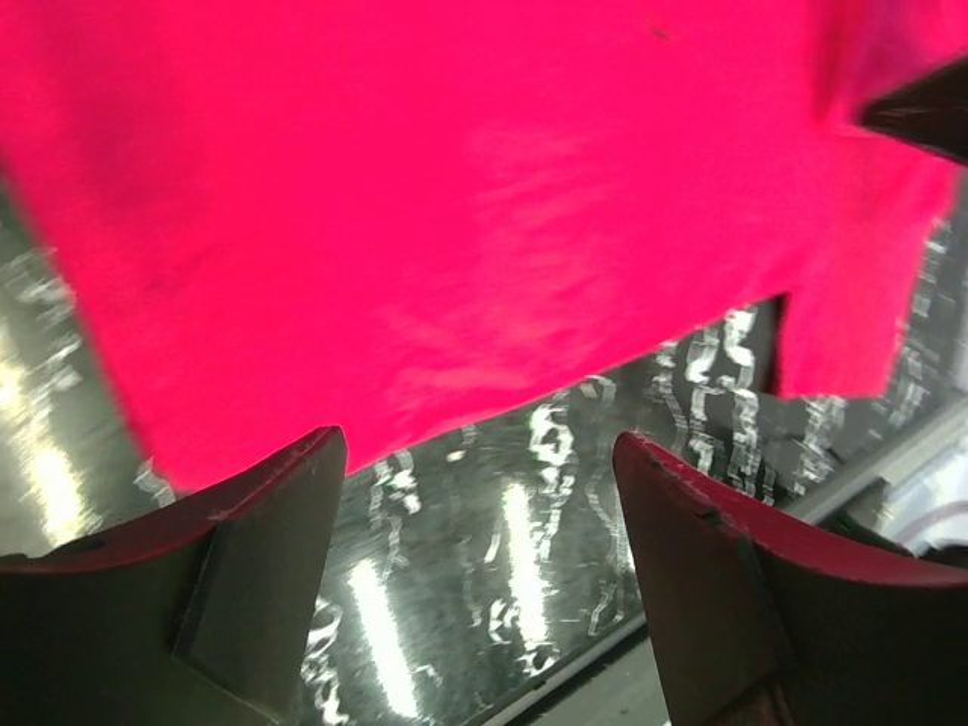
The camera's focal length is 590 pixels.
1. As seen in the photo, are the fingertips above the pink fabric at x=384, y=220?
No.
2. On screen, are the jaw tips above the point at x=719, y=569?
Yes.
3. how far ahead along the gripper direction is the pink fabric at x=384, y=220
~12.5 cm.
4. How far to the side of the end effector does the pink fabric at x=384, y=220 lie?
Left by 4.1 cm.
